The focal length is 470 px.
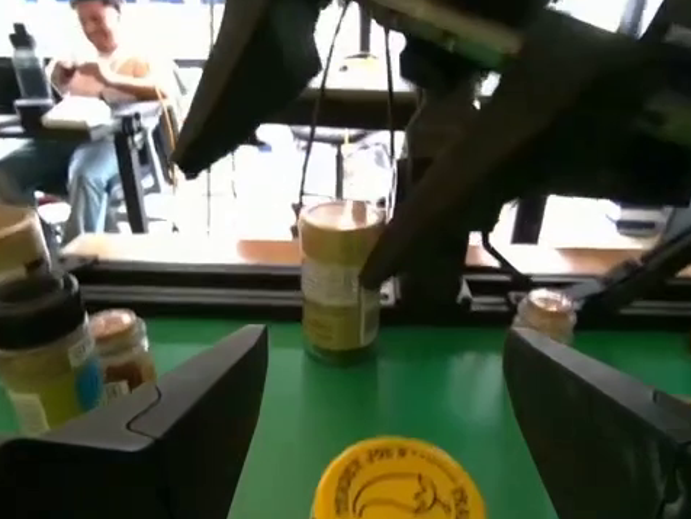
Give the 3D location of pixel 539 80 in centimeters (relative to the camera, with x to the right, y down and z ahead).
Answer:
(4.5, -4.2, 11.0)

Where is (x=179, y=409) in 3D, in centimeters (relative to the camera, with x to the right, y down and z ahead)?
(-2.3, 2.1, 6.5)

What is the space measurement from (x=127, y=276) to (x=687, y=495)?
452mm

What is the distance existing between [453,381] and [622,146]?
9.12 inches

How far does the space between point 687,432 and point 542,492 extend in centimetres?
22.9

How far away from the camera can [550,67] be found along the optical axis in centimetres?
10.9

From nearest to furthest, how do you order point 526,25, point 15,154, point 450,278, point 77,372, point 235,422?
point 235,422 → point 526,25 → point 77,372 → point 450,278 → point 15,154

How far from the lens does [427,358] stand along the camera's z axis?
0.35m

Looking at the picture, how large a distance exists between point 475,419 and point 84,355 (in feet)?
0.77

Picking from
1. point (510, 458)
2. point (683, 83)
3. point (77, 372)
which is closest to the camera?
point (683, 83)

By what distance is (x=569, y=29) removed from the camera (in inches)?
4.15

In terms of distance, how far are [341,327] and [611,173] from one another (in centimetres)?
22.1

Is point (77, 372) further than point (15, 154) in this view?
No

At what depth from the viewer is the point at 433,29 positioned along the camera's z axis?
0.14 meters

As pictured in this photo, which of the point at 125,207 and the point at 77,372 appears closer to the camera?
the point at 77,372

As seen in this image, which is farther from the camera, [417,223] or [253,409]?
[417,223]

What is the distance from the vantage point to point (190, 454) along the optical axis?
0.07 m

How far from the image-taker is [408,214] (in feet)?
0.38

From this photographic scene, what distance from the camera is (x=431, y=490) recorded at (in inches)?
5.33

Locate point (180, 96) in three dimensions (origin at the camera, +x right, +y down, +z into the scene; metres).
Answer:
(-0.810, -0.798, 2.311)

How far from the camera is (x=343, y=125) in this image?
28.00 inches

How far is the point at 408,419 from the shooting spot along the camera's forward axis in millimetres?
301

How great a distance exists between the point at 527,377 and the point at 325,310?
0.776 ft
